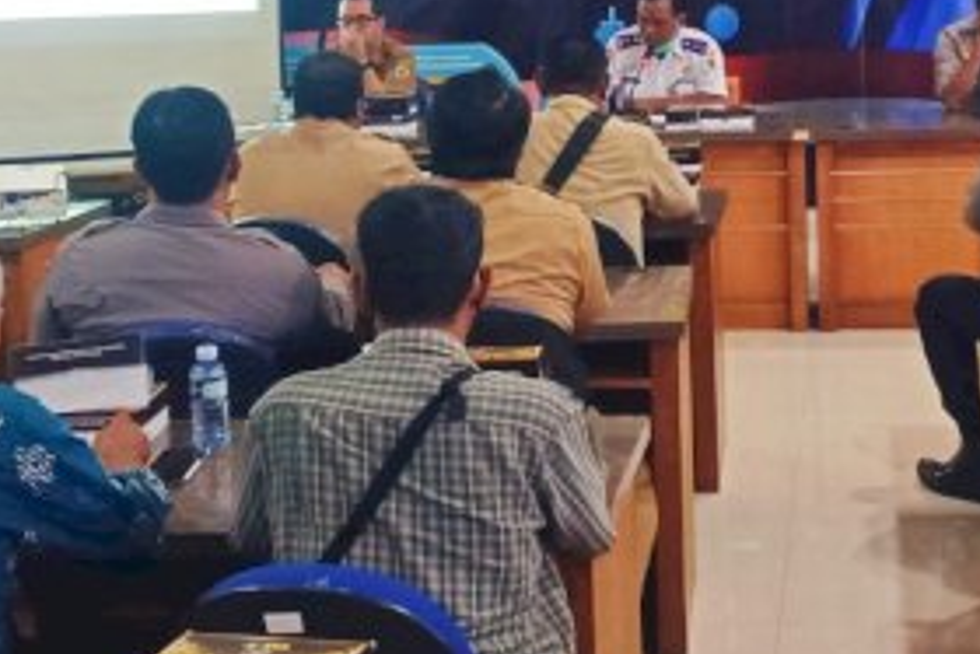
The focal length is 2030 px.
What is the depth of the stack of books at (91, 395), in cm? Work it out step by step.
Edge pixels: (18, 390), (169, 390)
Real size ≈ 23.4 cm
Apparent size = 169 - 18 = 151 px
Depth = focal length · real size / apparent size = 2030 · 23.4 / 151 = 314.6 cm
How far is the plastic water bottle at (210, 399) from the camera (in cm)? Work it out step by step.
Edge pixels: (205, 342), (212, 455)
Real size ≈ 18.4 cm
Apparent size = √((212 - 205)² + (455 - 342)²) = 113 px
Depth = focal length · real size / apparent size = 2030 · 18.4 / 113 = 330.5 cm
